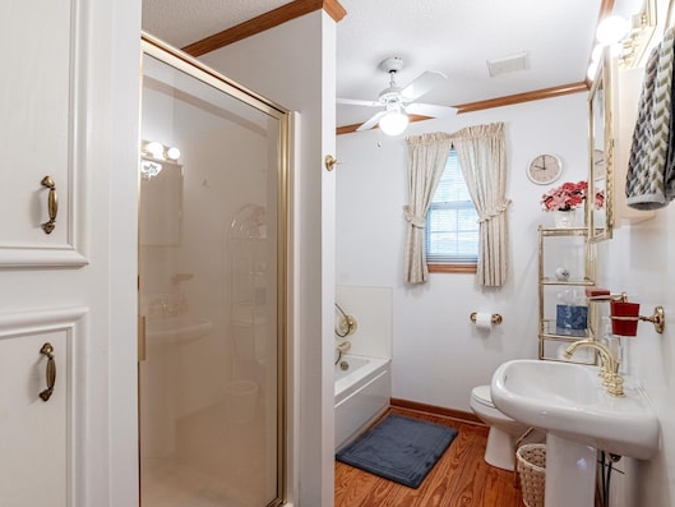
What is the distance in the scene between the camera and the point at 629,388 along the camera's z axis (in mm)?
1454

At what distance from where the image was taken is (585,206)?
2.49m

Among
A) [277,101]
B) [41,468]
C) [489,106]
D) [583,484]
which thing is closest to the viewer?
[41,468]

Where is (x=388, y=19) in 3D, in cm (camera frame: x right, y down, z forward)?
(25, -117, 194)

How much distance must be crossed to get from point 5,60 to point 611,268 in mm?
2319

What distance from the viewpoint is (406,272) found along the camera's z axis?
312 centimetres

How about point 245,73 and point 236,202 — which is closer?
point 236,202

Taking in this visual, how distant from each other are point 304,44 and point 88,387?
1.65m

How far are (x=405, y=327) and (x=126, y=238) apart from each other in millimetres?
2575

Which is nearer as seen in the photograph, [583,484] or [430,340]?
[583,484]

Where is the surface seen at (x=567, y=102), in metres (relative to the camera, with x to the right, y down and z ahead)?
(1.57, -1.03, 2.71)

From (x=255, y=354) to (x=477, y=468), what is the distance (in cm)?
160

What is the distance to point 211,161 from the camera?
1513 millimetres

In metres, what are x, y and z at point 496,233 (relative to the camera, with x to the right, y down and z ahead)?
(1.15, -0.15, 2.82)

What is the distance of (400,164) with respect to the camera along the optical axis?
10.6 ft

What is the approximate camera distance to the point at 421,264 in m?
3.08

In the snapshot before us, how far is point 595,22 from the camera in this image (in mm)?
1984

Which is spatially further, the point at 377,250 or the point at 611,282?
the point at 377,250

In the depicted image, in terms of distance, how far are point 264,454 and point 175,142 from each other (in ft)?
4.54

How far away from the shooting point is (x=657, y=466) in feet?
3.82

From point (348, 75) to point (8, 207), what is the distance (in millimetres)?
2211

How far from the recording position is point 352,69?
7.94 feet

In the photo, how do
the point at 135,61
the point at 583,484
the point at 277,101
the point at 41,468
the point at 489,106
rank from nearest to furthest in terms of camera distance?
the point at 41,468 → the point at 135,61 → the point at 583,484 → the point at 277,101 → the point at 489,106
